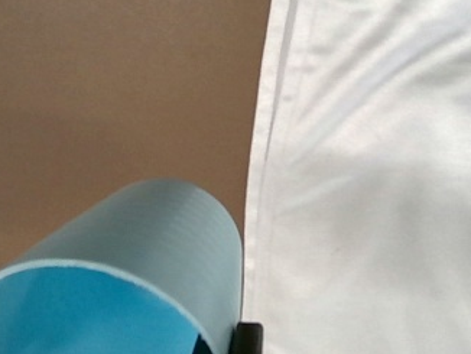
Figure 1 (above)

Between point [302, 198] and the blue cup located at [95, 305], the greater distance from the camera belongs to point [302, 198].
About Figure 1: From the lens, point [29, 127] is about 37.5 centimetres away.
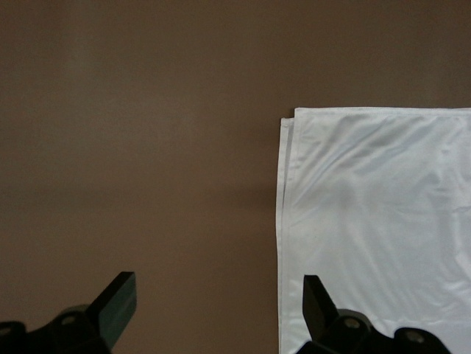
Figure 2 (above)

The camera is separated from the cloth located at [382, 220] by 44.2 centimetres.
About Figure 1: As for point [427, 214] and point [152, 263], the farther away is point [427, 214].
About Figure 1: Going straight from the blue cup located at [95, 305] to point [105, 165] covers 17.8 centimetres.
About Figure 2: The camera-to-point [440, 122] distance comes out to 41.5 centimetres.
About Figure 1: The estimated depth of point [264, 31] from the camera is 33.3 centimetres.
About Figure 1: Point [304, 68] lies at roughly 33.0 centimetres from the camera.
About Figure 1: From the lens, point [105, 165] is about 37.1 centimetres away.
